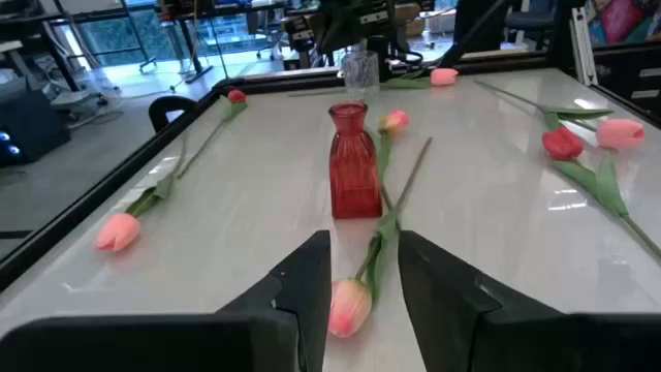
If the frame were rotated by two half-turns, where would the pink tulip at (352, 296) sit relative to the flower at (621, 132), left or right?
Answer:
left
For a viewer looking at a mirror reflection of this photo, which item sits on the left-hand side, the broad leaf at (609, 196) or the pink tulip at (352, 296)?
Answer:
the broad leaf
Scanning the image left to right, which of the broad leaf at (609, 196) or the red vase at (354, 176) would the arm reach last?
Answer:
the broad leaf
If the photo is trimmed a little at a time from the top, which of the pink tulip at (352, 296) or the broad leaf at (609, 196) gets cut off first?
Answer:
the broad leaf
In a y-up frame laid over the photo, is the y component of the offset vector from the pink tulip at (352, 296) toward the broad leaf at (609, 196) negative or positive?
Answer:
positive
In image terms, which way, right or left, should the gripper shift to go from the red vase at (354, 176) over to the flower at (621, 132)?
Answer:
right
